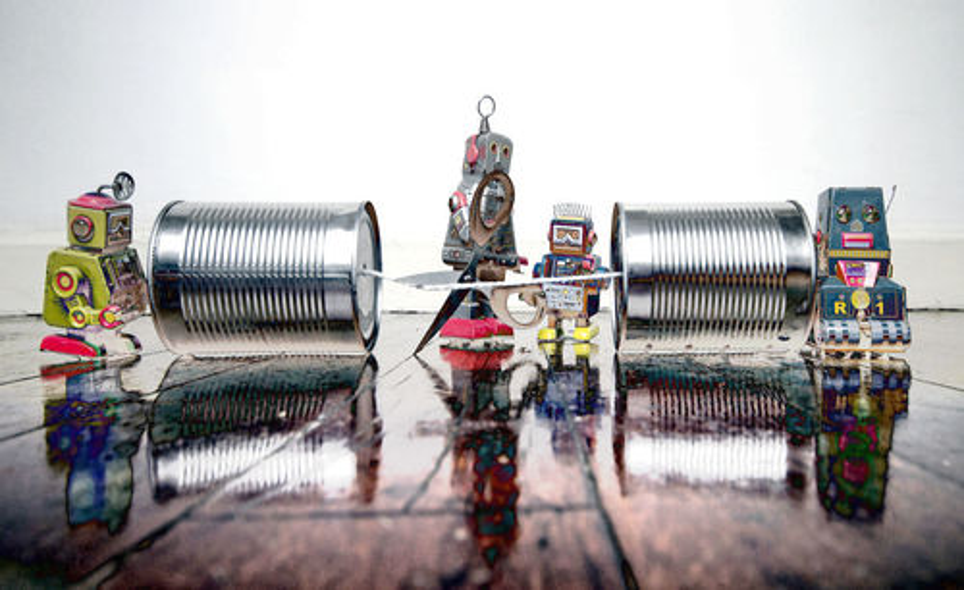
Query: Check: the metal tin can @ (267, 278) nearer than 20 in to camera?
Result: Yes.
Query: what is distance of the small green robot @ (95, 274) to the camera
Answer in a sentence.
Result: The distance between the lens and the small green robot @ (95, 274) is 12.4 in.
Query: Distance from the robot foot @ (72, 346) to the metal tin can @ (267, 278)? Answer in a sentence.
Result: Taking depth into account, the metal tin can @ (267, 278) and the robot foot @ (72, 346) are 4.3 in apart.
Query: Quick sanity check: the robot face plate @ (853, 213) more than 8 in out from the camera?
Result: Yes.
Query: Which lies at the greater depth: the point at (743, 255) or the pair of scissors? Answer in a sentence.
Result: Looking at the point at (743, 255) and the pair of scissors, the one further back is the pair of scissors.
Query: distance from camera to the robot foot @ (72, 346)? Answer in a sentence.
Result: The z-distance from the camera to the robot foot @ (72, 346) is 12.3 in.
